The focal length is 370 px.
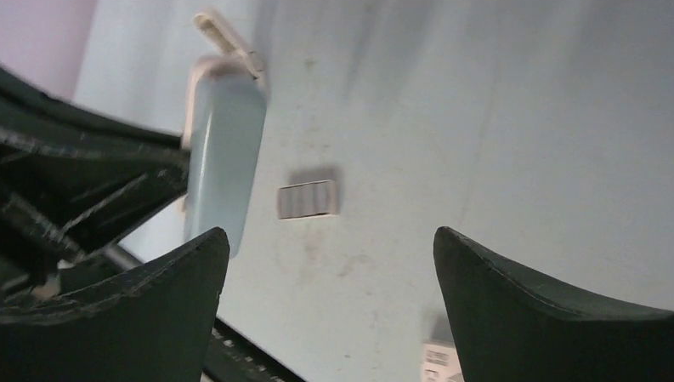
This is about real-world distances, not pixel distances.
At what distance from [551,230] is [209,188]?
20.1 cm

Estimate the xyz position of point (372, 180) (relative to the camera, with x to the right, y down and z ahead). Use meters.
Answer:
(0.029, -0.008, 0.296)

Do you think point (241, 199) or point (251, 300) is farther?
point (251, 300)

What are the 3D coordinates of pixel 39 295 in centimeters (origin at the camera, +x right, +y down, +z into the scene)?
(-13.0, 4.6, 15.6)

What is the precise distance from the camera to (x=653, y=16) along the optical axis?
0.693ft

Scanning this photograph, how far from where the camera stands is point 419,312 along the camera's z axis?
264mm

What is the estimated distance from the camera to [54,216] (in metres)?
0.16

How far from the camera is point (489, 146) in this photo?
251mm

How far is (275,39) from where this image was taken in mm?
371

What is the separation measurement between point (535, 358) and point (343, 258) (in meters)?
0.23

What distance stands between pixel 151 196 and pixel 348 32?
224 mm

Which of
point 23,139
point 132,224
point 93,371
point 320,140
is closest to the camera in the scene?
point 93,371

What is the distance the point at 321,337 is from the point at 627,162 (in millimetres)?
246

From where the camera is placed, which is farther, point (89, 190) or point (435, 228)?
point (435, 228)

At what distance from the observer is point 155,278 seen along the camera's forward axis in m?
0.09

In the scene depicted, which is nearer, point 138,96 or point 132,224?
point 132,224

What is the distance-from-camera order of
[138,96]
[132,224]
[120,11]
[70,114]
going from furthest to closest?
[120,11], [138,96], [132,224], [70,114]

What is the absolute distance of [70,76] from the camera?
0.63 meters

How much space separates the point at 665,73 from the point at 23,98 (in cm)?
31.9

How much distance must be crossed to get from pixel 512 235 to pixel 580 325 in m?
0.19

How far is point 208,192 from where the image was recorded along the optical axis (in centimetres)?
17.0

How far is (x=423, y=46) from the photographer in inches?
11.21

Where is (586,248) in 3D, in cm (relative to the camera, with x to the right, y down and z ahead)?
(14.7, 3.4, 21.6)
